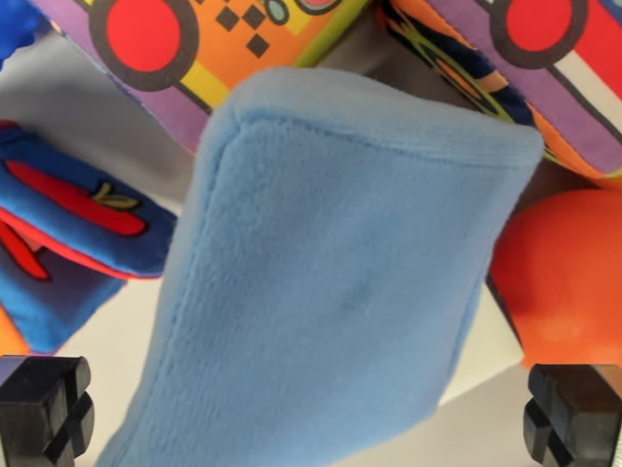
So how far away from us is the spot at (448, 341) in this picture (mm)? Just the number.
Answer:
131
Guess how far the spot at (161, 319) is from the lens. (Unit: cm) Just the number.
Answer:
7.6
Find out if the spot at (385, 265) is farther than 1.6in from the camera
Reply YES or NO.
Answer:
YES
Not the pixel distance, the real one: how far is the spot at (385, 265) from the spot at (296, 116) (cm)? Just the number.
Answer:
3.7
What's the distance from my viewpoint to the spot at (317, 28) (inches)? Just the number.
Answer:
5.2
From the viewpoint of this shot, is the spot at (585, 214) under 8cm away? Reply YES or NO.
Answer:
NO
